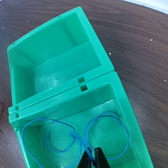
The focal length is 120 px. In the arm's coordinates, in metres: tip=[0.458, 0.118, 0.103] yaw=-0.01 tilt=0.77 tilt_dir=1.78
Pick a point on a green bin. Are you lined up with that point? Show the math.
Green bin: pixel (56, 44)
Going straight down, the gripper lands at: (104, 142)
Gap right in the picture ~ -0.074 m
Gap up in the picture ~ 0.161 m
Picture right, in the arm's axes = (cos(yaw), sin(yaw)) = (cos(-0.01), sin(-0.01)) = (1.000, -0.010)
Picture up, in the arm's axes = (-sin(yaw), cos(yaw)) = (0.010, 1.000)
Move = gap right * picture right + gap up * picture up = -0.074 * (1.000, -0.010) + 0.161 * (0.010, 1.000) = (-0.072, 0.162) m
New position = tip + move = (0.458, 0.118) + (-0.072, 0.162) = (0.386, 0.280) m
Length of the move = sqrt((-0.072)**2 + 0.162**2) = 0.177 m
Lined up (within 0.02 m)? 0.177 >= 0.02, so no
